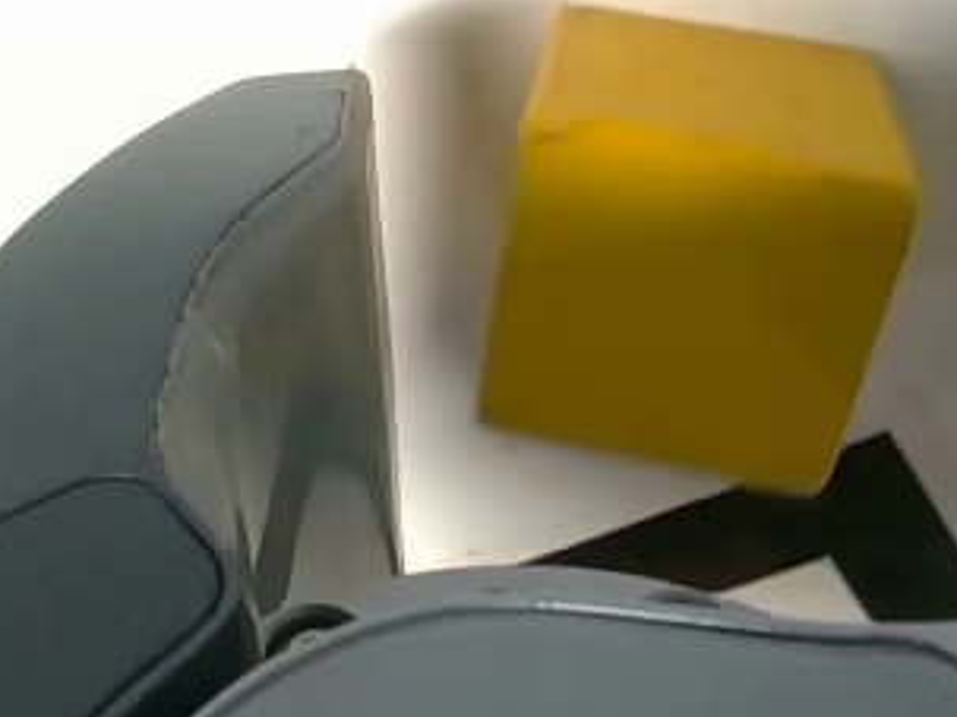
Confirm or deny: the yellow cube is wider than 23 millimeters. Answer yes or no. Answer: yes
